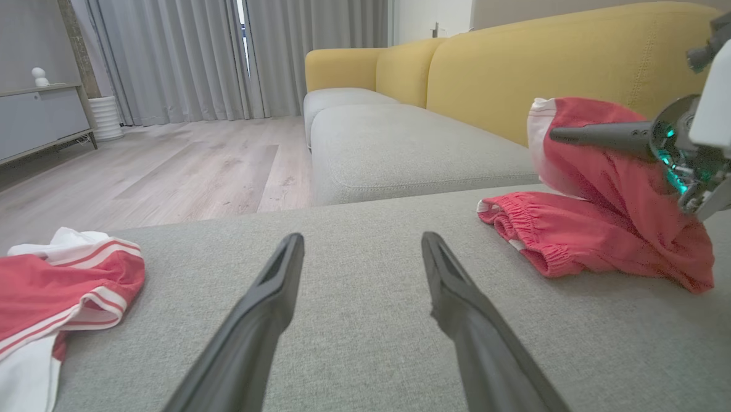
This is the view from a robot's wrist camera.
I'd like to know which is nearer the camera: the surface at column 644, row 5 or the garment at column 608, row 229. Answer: The garment at column 608, row 229 is closer.
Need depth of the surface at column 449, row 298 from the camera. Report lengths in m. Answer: Estimated at 0.080m.
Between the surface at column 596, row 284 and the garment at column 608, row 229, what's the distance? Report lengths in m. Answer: 0.047m or so.
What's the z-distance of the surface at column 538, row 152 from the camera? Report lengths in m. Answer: That's 0.293m.
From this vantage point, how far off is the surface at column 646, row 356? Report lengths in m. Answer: Depth: 0.187m.
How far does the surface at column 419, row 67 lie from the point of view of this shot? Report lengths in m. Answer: Looks like 1.654m.
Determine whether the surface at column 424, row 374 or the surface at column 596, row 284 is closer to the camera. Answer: The nearer one is the surface at column 424, row 374.
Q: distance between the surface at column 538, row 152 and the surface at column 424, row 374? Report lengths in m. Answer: Approximately 0.233m.
